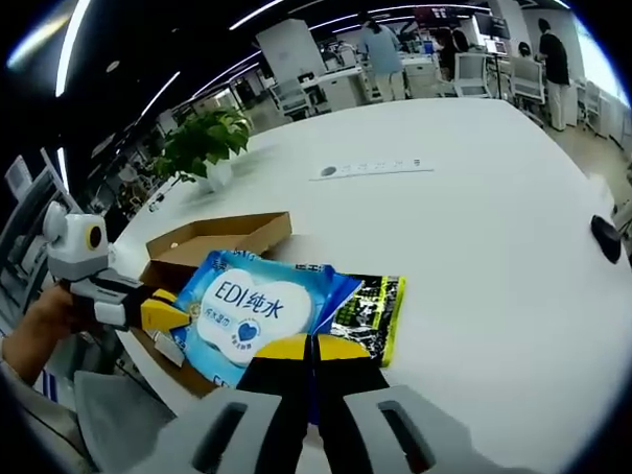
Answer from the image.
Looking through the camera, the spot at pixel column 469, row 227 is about 275 mm away.
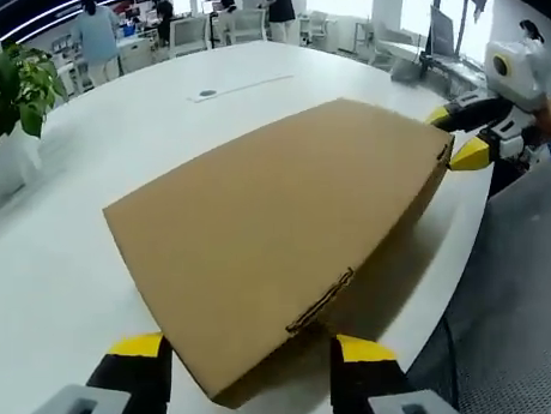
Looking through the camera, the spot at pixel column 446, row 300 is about 208 mm away.
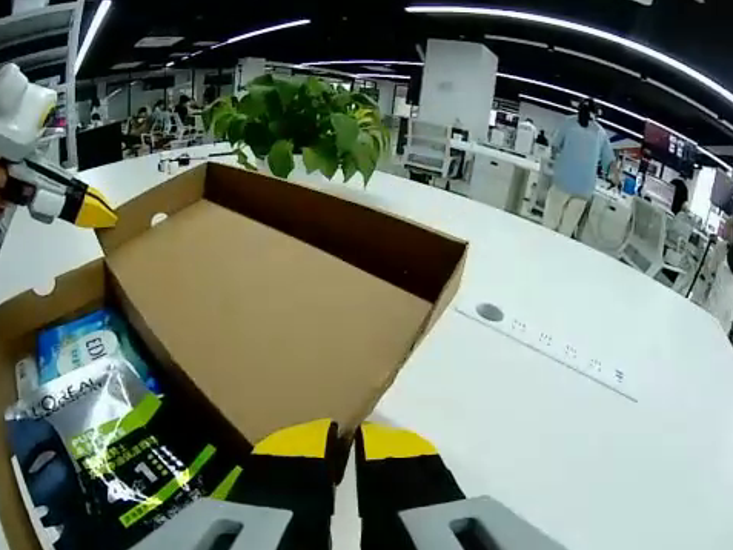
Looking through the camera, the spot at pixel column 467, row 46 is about 4362 mm away.
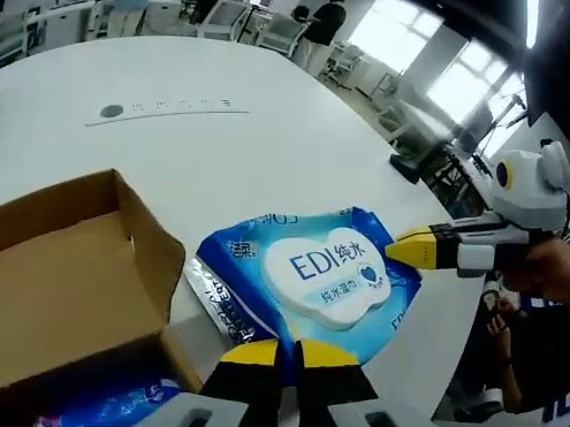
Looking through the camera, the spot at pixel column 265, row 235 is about 147 mm away.
